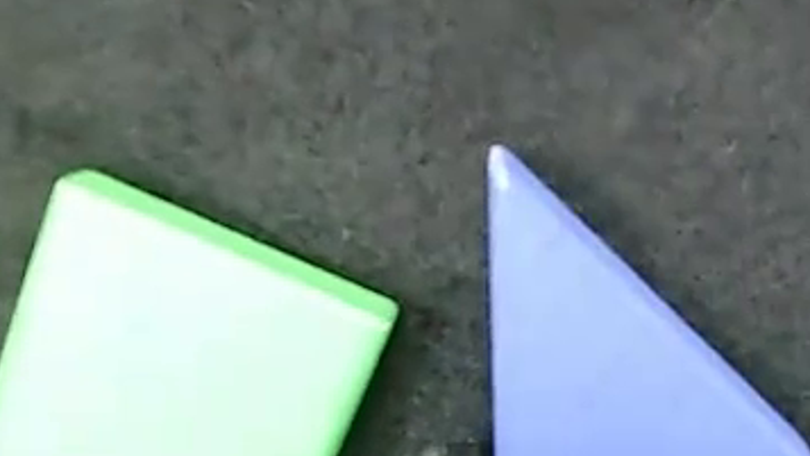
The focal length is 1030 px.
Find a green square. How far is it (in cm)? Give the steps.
Pixel: (178, 375)
Edge pixels: (12, 317), (339, 448)
Apparent span = √((339 - 12)² + (448 - 317)²) = 352 px
Actual span ≈ 3.5 cm
Distance = focal length × actual span / apparent span = 1030 × 3.5 / 352 = 10.2 cm
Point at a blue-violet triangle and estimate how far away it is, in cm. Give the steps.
Pixel: (606, 443)
Edge pixels: (492, 434), (789, 426)
Apparent span = √((789 - 492)² + (434 - 426)²) = 297 px
Actual span ≈ 3.3 cm
Distance = focal length × actual span / apparent span = 1030 × 3.3 / 297 = 11.4 cm
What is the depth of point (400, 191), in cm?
10.9
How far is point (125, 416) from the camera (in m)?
0.11
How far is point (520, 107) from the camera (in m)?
0.11
